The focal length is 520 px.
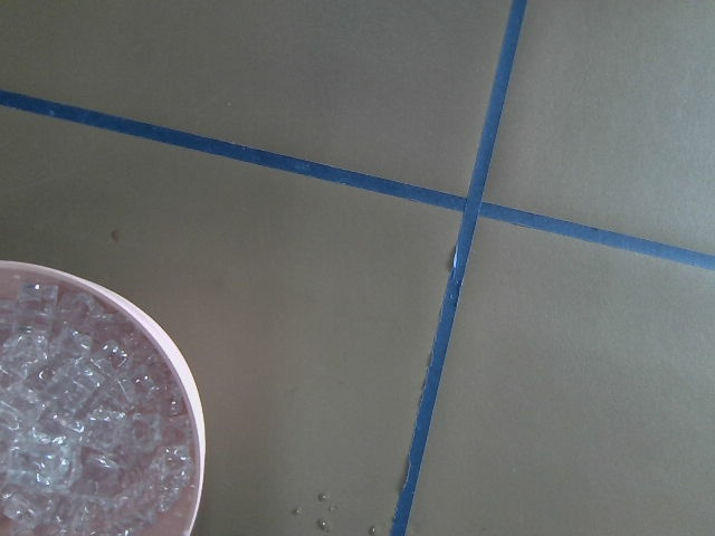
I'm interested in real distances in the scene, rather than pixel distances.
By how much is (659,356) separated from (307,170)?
0.28m

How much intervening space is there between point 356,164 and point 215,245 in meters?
0.11

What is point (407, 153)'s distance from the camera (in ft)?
1.17

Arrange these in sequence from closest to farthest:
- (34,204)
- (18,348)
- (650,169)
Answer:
(18,348)
(34,204)
(650,169)

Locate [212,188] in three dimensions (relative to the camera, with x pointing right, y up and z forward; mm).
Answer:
(-99, 53, 350)

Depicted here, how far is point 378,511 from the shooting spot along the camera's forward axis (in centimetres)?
36.3

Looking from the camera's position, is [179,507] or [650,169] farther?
[650,169]

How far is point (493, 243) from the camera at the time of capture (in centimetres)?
36.2

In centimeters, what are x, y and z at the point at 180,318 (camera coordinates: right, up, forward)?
(-12.1, -3.6, 35.2)

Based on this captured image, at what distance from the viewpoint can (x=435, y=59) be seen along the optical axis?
0.36 metres

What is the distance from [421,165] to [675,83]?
19.2cm

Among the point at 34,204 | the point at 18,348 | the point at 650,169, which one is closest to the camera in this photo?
the point at 18,348

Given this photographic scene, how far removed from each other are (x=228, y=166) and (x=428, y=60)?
0.15 m

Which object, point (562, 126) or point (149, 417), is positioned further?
point (562, 126)

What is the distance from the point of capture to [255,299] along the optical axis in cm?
35.4

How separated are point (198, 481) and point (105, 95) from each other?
0.25 meters

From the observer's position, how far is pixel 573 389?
0.37 m

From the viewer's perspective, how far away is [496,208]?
362 millimetres

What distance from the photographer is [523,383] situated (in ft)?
1.20

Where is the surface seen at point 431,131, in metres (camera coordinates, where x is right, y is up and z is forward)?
(0.050, 0.094, 0.357)

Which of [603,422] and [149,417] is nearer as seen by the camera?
[149,417]

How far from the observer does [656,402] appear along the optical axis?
37.3 centimetres

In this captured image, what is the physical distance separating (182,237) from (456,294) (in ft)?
0.63
